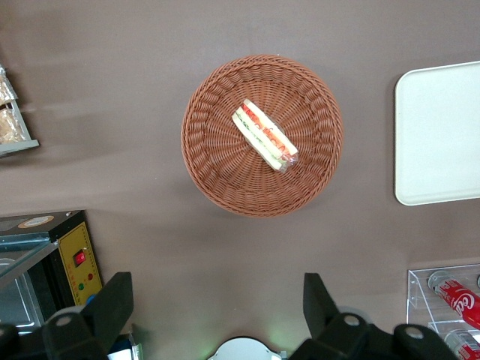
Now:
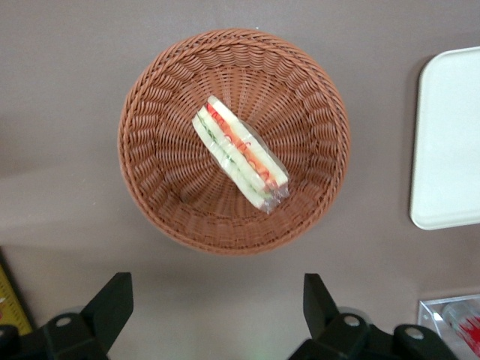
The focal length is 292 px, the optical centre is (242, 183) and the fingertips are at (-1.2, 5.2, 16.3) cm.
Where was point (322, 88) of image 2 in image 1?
[322, 94]
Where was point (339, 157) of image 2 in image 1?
[335, 143]
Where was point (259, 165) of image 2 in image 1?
[278, 142]
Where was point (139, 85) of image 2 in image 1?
[199, 91]
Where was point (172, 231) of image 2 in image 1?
[214, 196]
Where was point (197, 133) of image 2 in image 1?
[235, 124]
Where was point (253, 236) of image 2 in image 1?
[272, 203]
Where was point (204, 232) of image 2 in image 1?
[236, 199]
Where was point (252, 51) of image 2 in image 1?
[274, 69]
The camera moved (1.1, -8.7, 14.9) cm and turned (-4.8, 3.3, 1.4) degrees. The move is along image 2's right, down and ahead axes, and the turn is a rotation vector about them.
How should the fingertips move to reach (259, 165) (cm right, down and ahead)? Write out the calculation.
Same point in image 1: (278, 142)
Lens distortion: small
Corrected for the turn = (278, 142) rotated by (4.8, -3.3, -1.4) degrees = (260, 116)
Disparity in y = 116 - 165 = -49 px
Pixels from centre = 116 - 183 = -67 px
Depth = (focal length * move down - pixels from centre * move ahead) / disparity = (292 * (-8.7) - (-67) * 14.9) / (-49) = (-2540.4 - (-998.3)) / (-49) = -1542.1 / (-49) = 31.5 cm
Right of the camera = (x - centre x) * depth / focal length = (259 - 242) * 31.5 / 292 = 1.8 cm
Down from the camera = (y - centre y) * depth / focal length = (165 - 183) * 31.5 / 292 = -1.9 cm
From the fingertips = (right, down, depth) - fingertips = (1.8, -1.9, 31.5) - (-1.2, 5.2, 16.3) = (3.0, -7.1, 15.2) cm
Between the fingers? no
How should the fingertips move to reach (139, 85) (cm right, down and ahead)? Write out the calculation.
Same point in image 1: (199, 91)
Lens distortion: small
Corrected for the turn = (199, 91) rotated by (4.8, -3.3, -1.4) degrees = (177, 64)
Disparity in x = 177 - 139 = 38 px
Pixels from centre = 177 - 242 = -65 px
Depth = (focal length * move right - pixels from centre * move ahead) / disparity = (292 * 1.1 - (-65) * 14.9) / 38 = (321.2 - (-968.5)) / 38 = 1289.7 / 38 = 33.9 cm
Right of the camera = (x - centre x) * depth / focal length = (139 - 242) * 33.9 / 292 = -12.0 cm
Down from the camera = (y - centre y) * depth / focal length = (85 - 183) * 33.9 / 292 = -11.4 cm
From the fingertips = (right, down, depth) - fingertips = (-12.0, -11.4, 33.9) - (-1.2, 5.2, 16.3) = (-10.8, -16.6, 17.6) cm
Between the fingers? no
